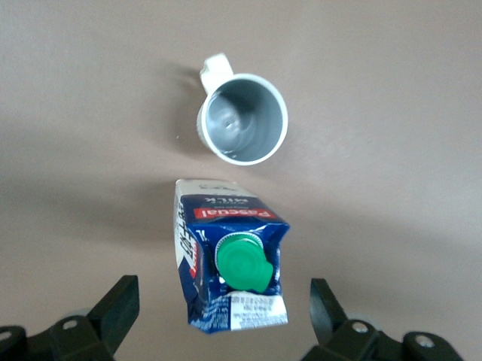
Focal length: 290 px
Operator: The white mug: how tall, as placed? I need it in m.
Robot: About 0.097 meters
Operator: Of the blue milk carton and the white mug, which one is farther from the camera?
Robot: The white mug
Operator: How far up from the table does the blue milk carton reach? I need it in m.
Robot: About 0.207 meters
